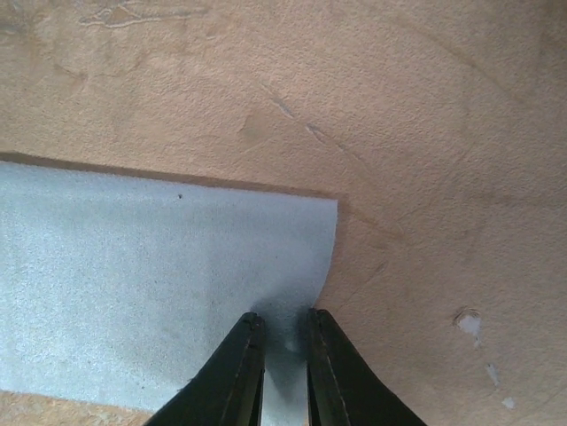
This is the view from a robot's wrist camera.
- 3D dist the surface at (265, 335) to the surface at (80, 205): 0.061 m
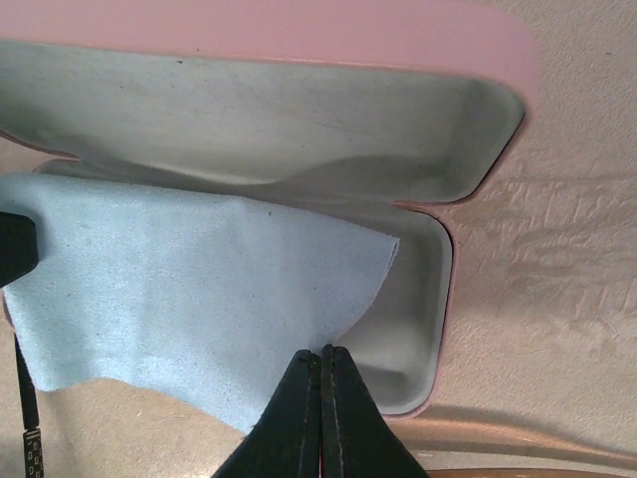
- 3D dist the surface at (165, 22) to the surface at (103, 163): 0.095 m
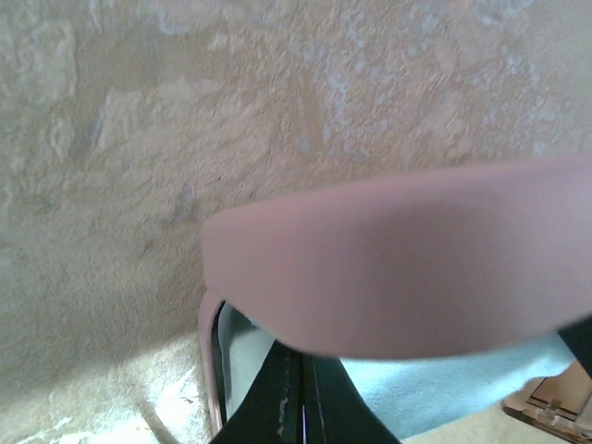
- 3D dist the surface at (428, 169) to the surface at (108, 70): 0.104 m
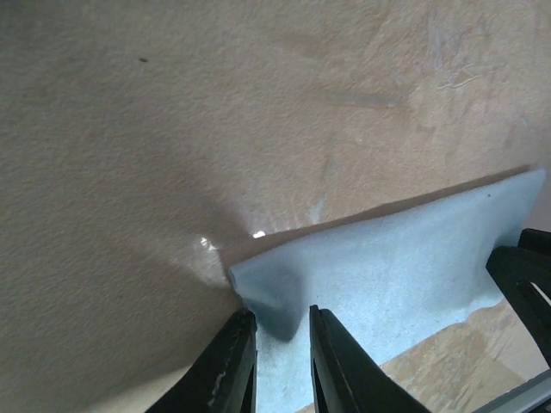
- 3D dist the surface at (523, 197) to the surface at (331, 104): 0.114 m
